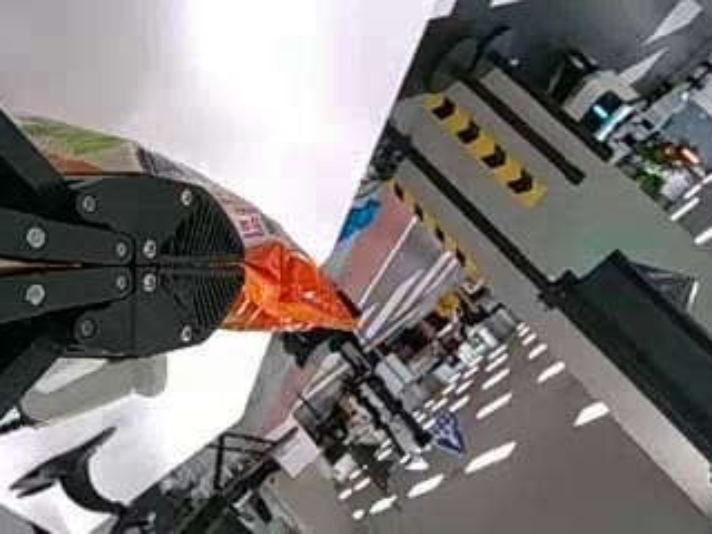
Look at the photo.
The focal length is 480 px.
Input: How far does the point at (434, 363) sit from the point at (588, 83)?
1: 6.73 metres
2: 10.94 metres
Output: 2
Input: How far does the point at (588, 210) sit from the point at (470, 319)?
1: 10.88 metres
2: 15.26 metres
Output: 1
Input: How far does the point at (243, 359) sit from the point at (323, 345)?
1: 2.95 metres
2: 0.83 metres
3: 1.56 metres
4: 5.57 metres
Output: 1
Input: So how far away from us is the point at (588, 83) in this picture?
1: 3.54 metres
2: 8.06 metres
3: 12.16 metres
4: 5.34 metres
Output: 1
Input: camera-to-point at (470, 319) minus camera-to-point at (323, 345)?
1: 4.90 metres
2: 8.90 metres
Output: 2
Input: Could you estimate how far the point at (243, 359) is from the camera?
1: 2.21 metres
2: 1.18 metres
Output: 2
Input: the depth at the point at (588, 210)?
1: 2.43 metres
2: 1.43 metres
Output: 1
